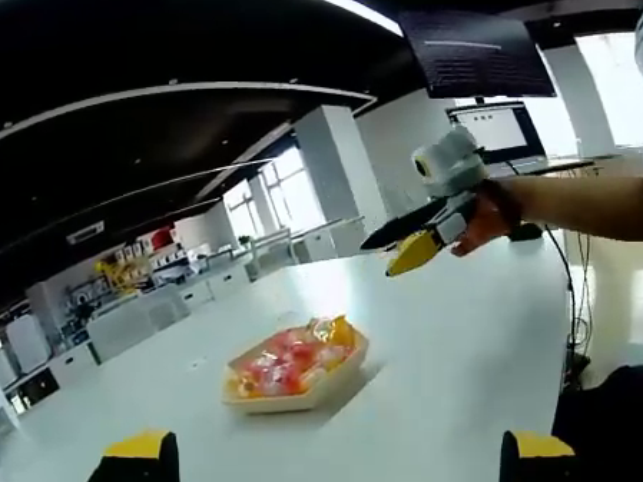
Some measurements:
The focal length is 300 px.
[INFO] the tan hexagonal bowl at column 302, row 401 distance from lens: 0.28 meters.
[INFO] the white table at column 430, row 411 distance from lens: 0.23 meters.
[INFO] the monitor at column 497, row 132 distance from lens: 0.85 meters.
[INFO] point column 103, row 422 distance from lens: 0.37 meters.
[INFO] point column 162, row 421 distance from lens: 0.35 meters.
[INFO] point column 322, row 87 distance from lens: 3.89 meters.
